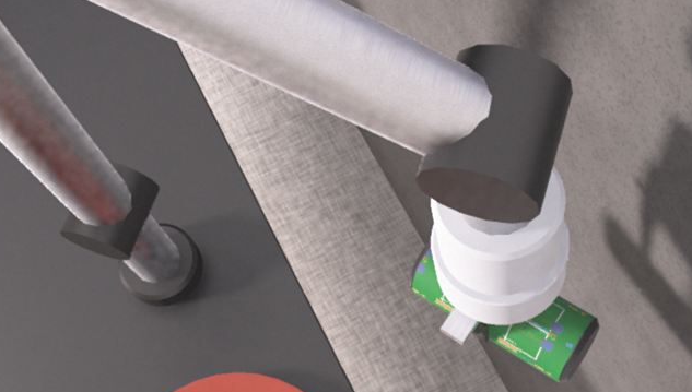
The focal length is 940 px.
> Which is closest to the camera between the spot at column 233, row 375 and the spot at column 115, row 226?
spot at column 115, row 226
> Please tell me the depth of the spot at column 567, row 19 as seen from the camera. Report lengths in cm. Roughly is fine. Just the number.
62
> Between the spot at column 187, row 388 and the spot at column 567, row 19, what's the distance in cm? Roughly is fine. Just the number.
53
> Is the spot at column 340, row 43 nearer to the camera than the spot at column 187, row 388, or the other way round?
spot at column 340, row 43
> Compute the depth of the spot at column 508, row 51 in camera coordinates. Report lengths in cm. Roughly is fine. Just the number.
44
> Depth reading at the spot at column 329, row 235 in cm? Roughly is fine. Just the number.
166
